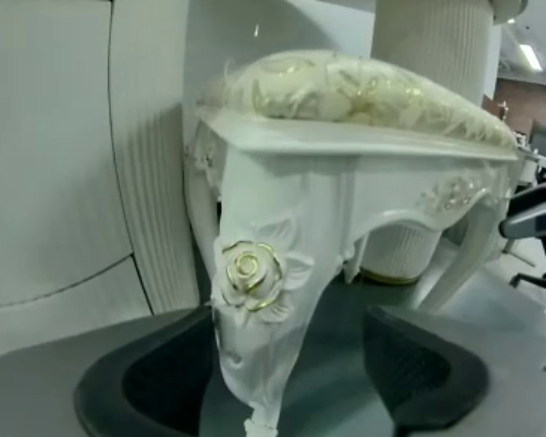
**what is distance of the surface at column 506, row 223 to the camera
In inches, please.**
It's about 8.3 in away.

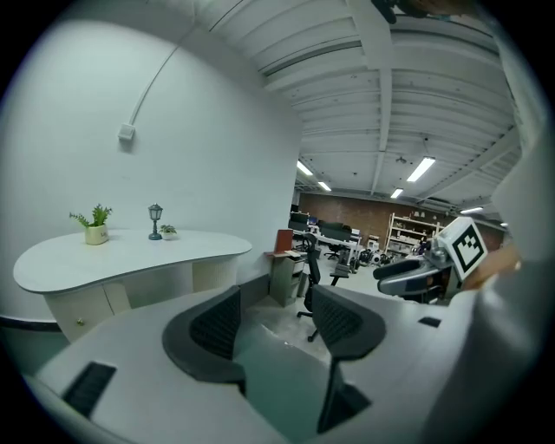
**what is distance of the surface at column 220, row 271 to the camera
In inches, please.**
It's about 28.0 in away.

